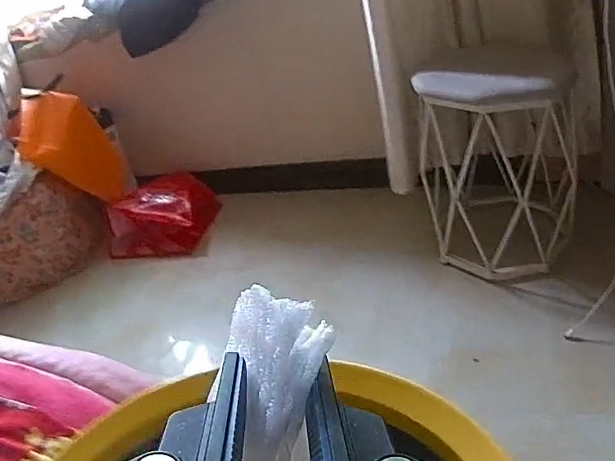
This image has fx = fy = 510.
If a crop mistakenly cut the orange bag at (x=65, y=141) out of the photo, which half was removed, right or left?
left
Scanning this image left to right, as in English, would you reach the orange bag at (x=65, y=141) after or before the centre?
before
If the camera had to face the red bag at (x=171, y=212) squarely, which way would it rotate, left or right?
left
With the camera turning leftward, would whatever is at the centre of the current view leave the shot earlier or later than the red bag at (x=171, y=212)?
earlier
